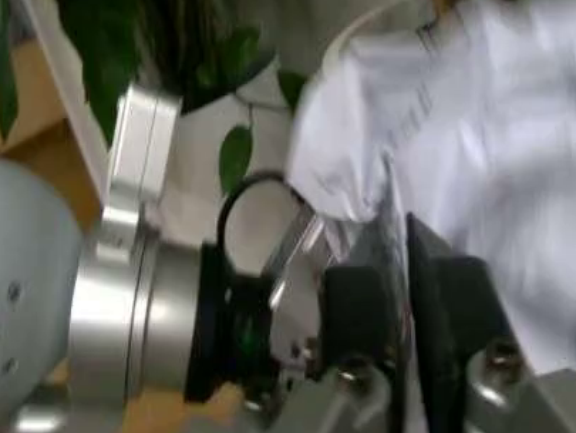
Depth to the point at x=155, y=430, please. about 1.033 metres
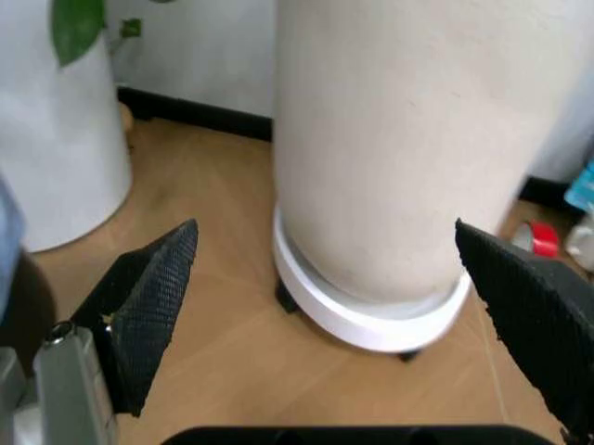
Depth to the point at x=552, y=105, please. about 0.317 metres
